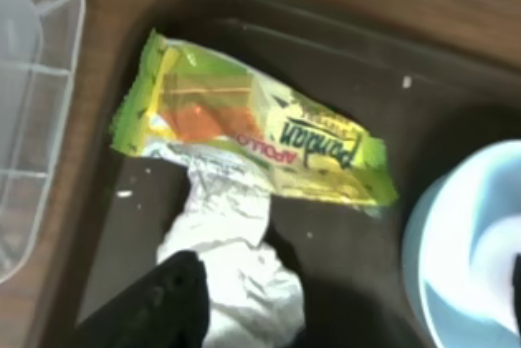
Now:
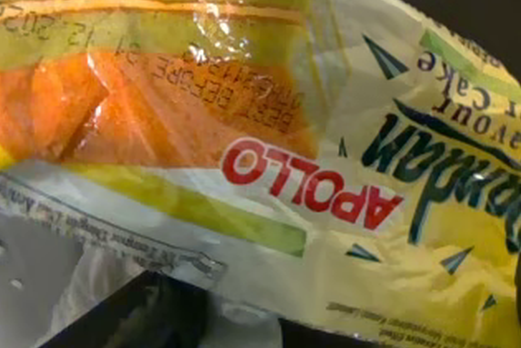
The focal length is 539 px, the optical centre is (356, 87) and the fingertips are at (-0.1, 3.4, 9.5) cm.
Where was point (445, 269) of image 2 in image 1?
[320, 175]
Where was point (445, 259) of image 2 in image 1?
[319, 172]
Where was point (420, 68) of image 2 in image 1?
[292, 103]
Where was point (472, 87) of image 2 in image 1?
[311, 108]
